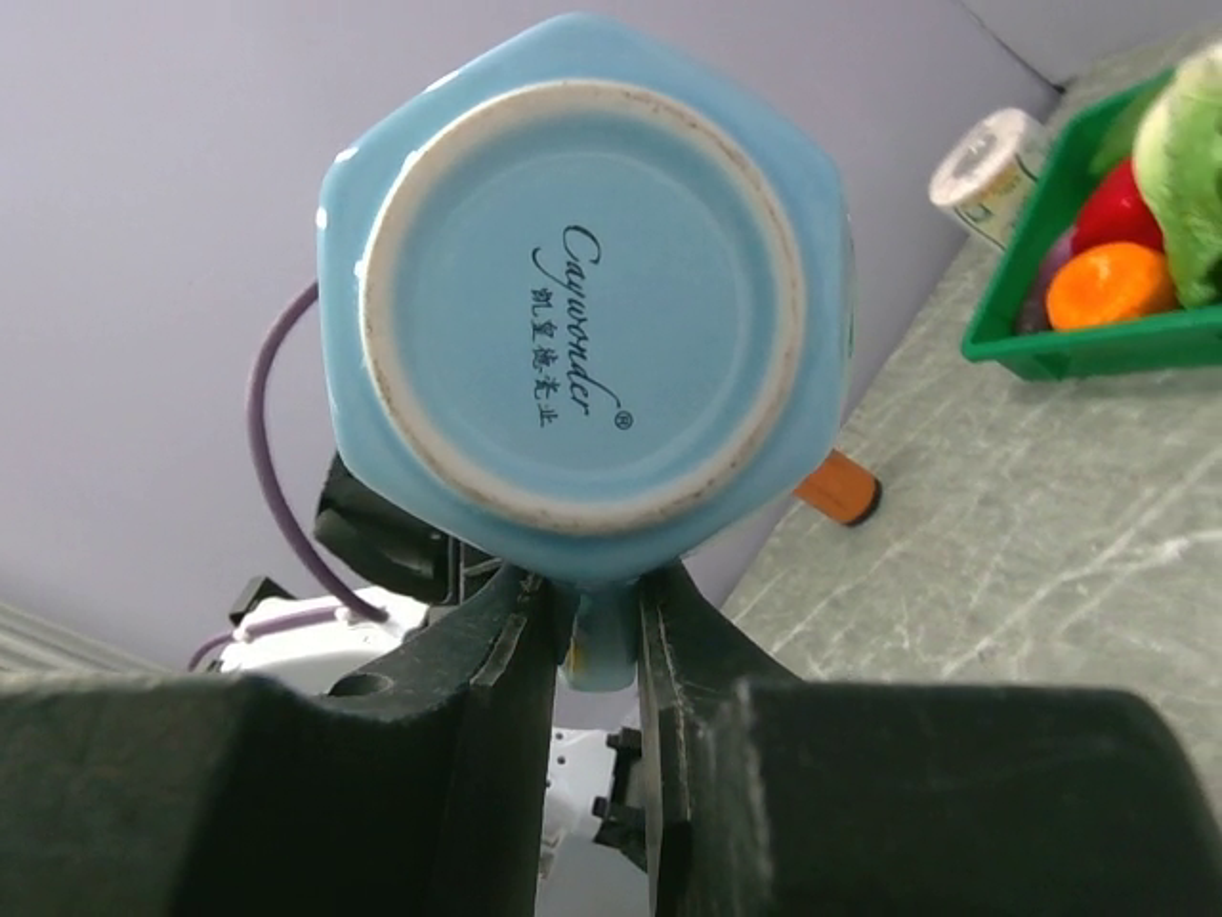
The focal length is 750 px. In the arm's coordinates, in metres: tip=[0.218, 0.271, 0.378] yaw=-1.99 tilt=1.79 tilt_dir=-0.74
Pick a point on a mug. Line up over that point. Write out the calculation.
Mug: at (587, 249)
Spot straight below the gripper: right of the image
Offset right in the image ≈ 0.057 m, ignoring height (the point only appears left of the landing spot because of the viewpoint)
Offset up in the image ≈ -0.041 m
Image right, in the arm's axes = (cos(yaw), sin(yaw)) = (cos(-1.99), sin(-1.99)) = (-0.407, -0.913)
Image up, in the arm's axes = (-sin(yaw), cos(yaw)) = (0.913, -0.407)
Move = offset right × image right + offset up × image up = 0.057 × (-0.407, -0.913) + (-0.041) × (0.913, -0.407) = (-0.061, -0.035) m
New position = tip + move = (0.218, 0.271) + (-0.061, -0.035) = (0.157, 0.236) m
Distance to move = √((-0.061)² + (-0.035)²) = 0.070 m
Lined up already (within 0.02 m)? 0.070 ≥ 0.02, so no
